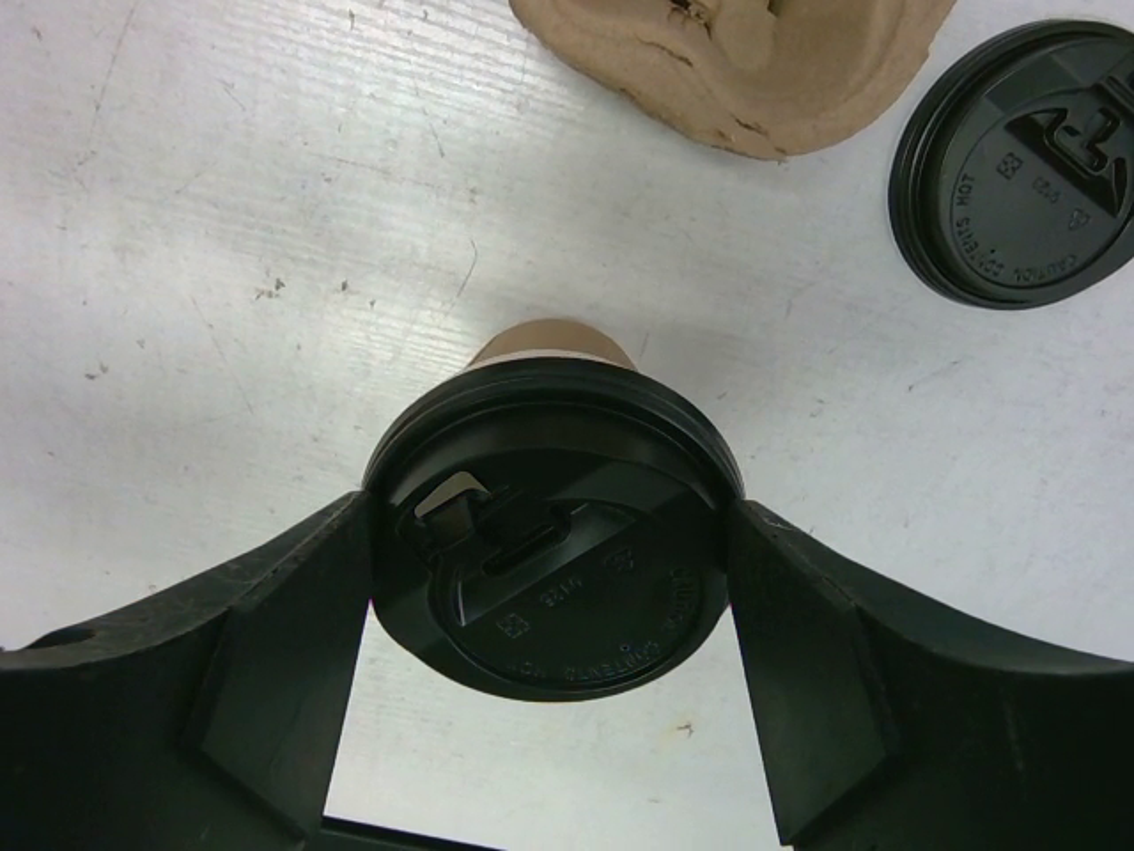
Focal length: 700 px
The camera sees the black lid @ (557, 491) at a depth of 136 millimetres.
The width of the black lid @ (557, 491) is 72 millimetres.
